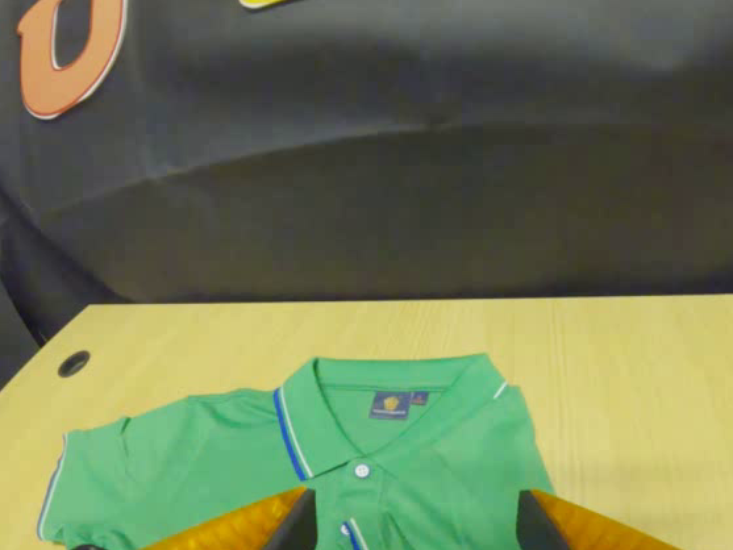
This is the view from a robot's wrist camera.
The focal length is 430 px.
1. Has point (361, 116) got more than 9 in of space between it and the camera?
yes
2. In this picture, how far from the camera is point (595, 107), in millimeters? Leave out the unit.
264
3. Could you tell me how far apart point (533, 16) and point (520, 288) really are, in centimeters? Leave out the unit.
27.5
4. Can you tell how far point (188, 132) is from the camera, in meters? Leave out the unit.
0.390
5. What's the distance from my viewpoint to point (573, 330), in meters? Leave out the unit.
0.314
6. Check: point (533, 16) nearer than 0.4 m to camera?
yes
